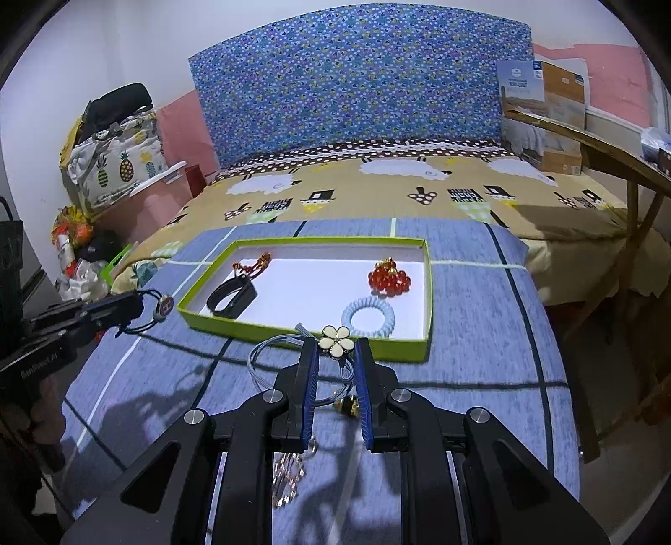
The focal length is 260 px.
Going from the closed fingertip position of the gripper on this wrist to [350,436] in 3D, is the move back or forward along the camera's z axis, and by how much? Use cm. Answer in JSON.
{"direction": "forward", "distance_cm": 3.9}

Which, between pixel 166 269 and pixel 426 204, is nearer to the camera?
pixel 166 269

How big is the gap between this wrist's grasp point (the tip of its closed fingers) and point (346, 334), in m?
0.012

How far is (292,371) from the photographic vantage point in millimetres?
93

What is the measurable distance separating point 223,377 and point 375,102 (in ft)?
4.469

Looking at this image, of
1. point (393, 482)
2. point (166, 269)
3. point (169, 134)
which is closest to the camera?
point (393, 482)

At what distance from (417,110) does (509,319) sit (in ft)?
4.199

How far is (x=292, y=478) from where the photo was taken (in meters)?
0.145

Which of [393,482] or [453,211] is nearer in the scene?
[393,482]

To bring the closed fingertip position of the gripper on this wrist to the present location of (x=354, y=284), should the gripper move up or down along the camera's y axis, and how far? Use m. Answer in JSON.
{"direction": "up", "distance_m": 0.033}

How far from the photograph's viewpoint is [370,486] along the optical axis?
13.5 cm

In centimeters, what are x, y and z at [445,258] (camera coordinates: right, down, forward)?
(14.4, -2.9, 31.1)

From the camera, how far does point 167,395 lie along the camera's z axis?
8.25 inches

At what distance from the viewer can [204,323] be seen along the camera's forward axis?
0.263 metres

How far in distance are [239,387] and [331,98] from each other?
1.371m

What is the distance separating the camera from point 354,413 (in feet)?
0.580

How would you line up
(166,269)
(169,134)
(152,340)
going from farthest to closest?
(169,134) → (166,269) → (152,340)

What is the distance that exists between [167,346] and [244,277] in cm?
13.5

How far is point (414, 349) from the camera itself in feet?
0.650

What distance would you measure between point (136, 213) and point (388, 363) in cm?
120.9

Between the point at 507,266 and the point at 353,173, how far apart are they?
2.380ft

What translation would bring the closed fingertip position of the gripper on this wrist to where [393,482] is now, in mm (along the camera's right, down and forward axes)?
(40, 101, 5)

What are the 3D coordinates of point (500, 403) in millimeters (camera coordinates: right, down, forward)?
(134, 98, 158)

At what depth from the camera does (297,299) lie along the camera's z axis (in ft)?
0.975

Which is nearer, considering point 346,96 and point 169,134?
point 346,96

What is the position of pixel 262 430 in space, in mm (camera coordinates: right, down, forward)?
(-20, 42, 63)

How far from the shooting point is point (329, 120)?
3.858ft
